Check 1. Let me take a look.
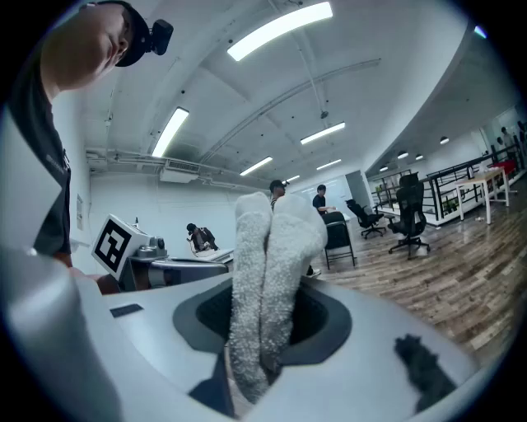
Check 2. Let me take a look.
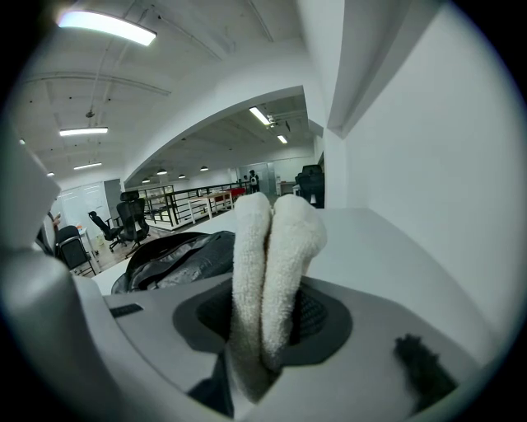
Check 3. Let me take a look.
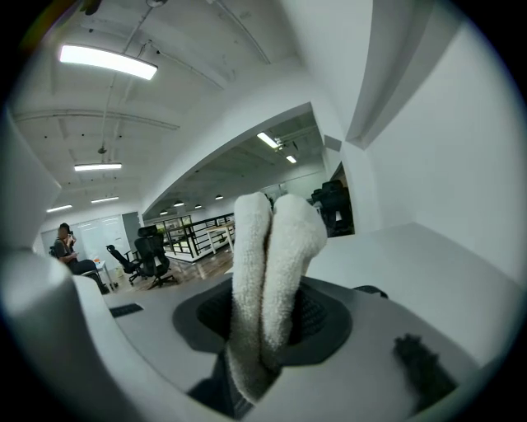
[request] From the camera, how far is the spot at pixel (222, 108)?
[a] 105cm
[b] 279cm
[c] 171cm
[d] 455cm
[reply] [c] 171cm
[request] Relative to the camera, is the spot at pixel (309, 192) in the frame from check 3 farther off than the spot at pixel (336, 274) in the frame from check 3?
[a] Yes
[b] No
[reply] [a] Yes
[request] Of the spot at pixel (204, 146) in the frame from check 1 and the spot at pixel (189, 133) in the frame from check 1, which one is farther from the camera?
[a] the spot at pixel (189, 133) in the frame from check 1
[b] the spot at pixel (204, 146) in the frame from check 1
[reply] [b] the spot at pixel (204, 146) in the frame from check 1
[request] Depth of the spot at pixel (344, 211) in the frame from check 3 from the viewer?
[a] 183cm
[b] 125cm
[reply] [a] 183cm
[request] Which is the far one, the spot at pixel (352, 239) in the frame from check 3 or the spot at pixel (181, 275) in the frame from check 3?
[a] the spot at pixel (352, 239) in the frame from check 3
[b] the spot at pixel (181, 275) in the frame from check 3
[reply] [b] the spot at pixel (181, 275) in the frame from check 3
